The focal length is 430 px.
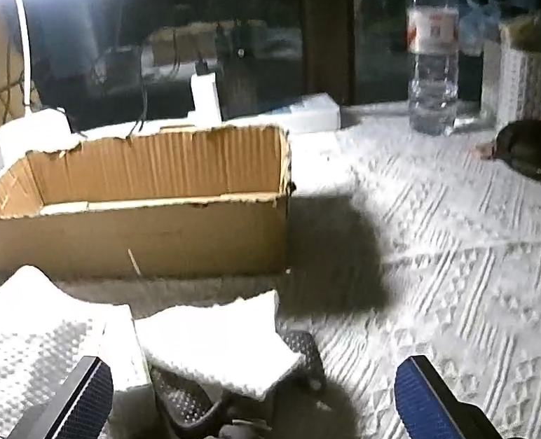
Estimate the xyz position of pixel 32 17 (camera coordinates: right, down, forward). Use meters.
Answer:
(-0.331, -0.291, 0.495)

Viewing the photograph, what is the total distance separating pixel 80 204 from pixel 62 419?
0.368 m

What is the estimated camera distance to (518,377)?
0.215m

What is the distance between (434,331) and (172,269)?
0.622 ft

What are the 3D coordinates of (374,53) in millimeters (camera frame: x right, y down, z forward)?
(158, -252, 608)

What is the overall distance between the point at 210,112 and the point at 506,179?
0.342m

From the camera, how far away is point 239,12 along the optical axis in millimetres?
570

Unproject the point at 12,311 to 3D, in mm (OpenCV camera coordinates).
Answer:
(-153, 53, 219)

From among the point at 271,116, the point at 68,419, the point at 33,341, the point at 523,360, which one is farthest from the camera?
the point at 271,116

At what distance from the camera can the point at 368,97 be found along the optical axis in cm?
64.1

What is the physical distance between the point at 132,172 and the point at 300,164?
174 mm

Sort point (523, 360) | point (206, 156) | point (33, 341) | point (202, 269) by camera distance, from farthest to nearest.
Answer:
point (206, 156) → point (202, 269) → point (523, 360) → point (33, 341)

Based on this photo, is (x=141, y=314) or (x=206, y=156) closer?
(x=141, y=314)

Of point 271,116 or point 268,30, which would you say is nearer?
point 271,116

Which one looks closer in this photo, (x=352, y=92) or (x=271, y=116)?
(x=271, y=116)

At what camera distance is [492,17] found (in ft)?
1.501

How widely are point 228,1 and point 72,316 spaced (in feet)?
1.645

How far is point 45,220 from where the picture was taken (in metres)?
0.282

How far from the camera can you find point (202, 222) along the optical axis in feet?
0.923

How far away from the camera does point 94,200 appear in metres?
0.415

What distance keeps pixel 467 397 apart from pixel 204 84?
418mm

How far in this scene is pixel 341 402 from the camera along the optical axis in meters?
0.220

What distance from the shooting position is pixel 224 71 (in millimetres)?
490
